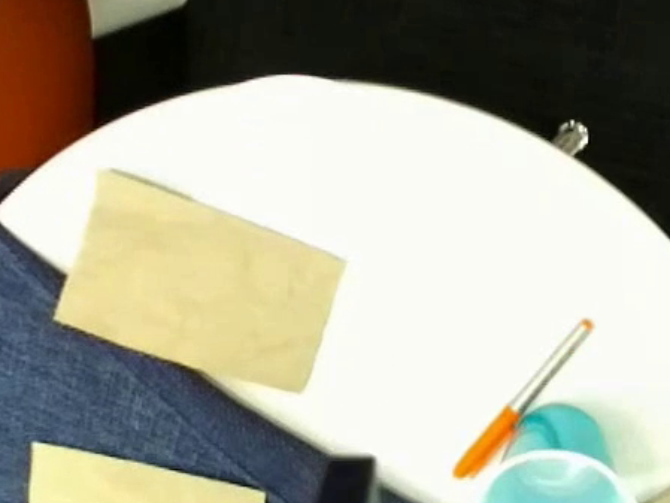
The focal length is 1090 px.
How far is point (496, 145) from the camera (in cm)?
66.3
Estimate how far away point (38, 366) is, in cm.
73.3
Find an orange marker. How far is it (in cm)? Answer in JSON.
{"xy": [505, 420], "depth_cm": 72.2}
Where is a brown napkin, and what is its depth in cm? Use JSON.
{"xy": [199, 290], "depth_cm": 69.9}
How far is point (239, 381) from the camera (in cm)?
72.5
